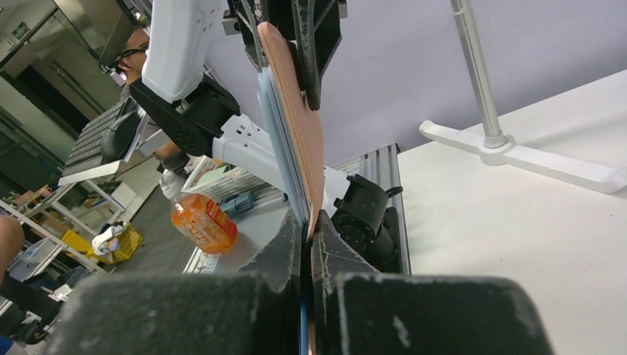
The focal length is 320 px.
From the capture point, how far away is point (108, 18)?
542mm

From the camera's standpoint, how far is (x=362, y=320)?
0.031 metres

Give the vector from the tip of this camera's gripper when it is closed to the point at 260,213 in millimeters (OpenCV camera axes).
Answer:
(-133, 74, 690)

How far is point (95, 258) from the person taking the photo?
130.63 inches

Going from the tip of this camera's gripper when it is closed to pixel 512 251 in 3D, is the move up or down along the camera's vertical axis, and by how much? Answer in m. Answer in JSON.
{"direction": "down", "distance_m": 0.079}

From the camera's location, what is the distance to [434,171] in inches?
24.13

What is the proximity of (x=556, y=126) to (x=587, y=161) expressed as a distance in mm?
100

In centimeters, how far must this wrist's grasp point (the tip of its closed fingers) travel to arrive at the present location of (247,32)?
12.0

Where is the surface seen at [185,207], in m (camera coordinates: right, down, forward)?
(-0.287, 0.066, 0.726)

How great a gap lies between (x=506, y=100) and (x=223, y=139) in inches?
22.36

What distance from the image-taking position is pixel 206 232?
0.744 metres

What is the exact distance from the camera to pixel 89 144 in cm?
67.1

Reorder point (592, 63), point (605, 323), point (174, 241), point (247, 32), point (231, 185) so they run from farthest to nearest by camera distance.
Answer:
point (174, 241), point (231, 185), point (592, 63), point (605, 323), point (247, 32)

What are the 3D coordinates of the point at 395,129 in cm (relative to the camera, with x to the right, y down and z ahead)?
(19.2, -11.4, 73.2)

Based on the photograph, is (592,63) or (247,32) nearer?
(247,32)

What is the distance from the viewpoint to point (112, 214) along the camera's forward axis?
435.8 cm

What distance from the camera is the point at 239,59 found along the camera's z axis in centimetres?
67.7

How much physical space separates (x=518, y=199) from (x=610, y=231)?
11.1 centimetres

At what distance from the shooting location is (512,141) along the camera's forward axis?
1.731 ft

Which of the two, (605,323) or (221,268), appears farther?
(221,268)

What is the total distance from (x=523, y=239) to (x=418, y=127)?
14.09 inches

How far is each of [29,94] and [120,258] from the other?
2797 mm

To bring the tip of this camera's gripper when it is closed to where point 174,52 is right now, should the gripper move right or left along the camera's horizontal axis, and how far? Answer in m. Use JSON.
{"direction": "left", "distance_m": 0.149}

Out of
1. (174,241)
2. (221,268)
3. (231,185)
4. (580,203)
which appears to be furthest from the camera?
(174,241)

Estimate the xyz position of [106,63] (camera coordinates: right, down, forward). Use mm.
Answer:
(-465, -261, 716)

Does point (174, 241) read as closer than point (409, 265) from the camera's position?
No

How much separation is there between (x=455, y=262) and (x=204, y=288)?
0.483 metres
